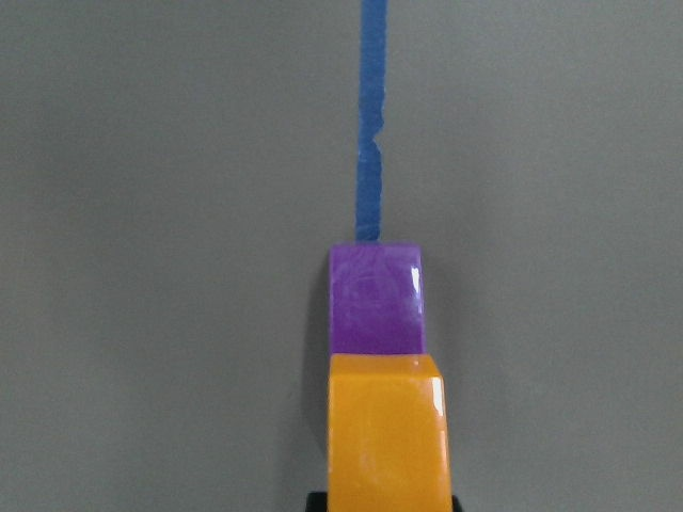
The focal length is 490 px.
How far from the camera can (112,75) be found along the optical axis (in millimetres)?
192

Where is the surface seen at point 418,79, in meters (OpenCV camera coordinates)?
(0.029, -0.067, 0.189)

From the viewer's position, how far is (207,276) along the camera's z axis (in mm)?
195

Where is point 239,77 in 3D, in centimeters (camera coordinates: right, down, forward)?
(-4.0, -6.9, 19.1)

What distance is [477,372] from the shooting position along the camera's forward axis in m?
0.19

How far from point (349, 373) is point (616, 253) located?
0.12 metres

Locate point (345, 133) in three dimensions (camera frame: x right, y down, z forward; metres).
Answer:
(0.001, -0.047, 0.191)

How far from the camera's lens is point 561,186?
19.0 centimetres

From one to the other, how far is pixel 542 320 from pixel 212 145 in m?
0.15

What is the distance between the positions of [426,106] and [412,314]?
0.08m

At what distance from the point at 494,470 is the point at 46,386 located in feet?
0.60

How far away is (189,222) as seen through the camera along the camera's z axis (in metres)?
0.19

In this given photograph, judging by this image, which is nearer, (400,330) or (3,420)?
(400,330)

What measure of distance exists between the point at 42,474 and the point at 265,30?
0.653 ft

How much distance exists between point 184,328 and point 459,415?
114 millimetres

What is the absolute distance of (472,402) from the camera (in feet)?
0.64

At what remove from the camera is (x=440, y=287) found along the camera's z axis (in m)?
0.19

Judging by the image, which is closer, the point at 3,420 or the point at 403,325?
the point at 403,325

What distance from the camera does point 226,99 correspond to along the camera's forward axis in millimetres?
192

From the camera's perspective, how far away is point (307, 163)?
0.19m

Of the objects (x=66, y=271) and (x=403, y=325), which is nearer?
(x=403, y=325)
